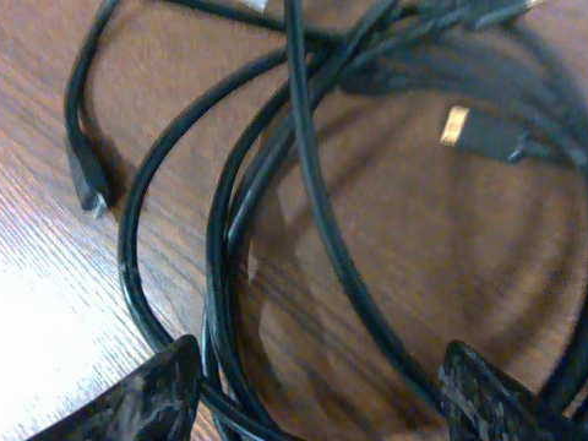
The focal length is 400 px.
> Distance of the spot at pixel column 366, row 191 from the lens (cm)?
About 14.5 centimeters.
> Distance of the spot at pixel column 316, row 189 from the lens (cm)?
About 14.5 centimeters.
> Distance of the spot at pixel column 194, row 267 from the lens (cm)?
About 15.3 centimeters.
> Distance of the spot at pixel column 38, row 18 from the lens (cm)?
About 22.9 centimeters.
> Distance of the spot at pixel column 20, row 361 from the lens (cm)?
About 16.0 centimeters.
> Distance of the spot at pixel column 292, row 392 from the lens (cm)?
About 12.9 centimeters.
